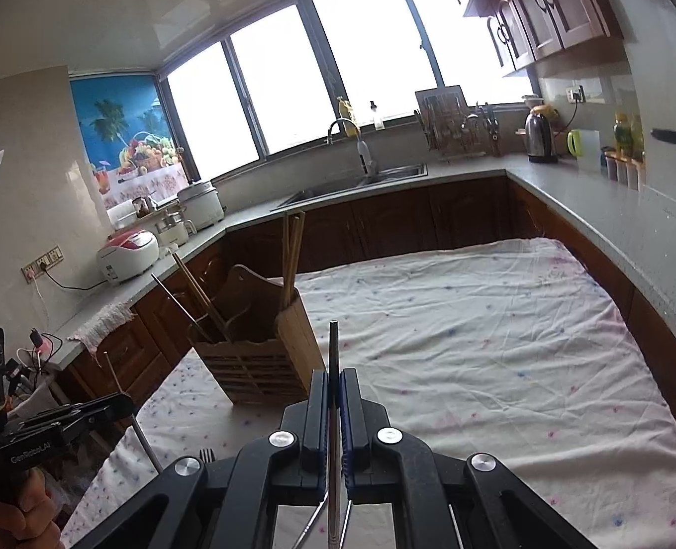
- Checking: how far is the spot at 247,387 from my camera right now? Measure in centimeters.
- I'd say 36.5cm.
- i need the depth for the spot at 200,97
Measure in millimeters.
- Depth: 1903mm.
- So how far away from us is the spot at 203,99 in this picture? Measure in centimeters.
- Close to 191.2cm.
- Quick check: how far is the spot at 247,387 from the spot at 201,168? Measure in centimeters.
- Looks like 231.0cm.
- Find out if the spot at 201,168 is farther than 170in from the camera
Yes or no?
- No
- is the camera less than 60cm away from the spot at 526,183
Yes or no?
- No
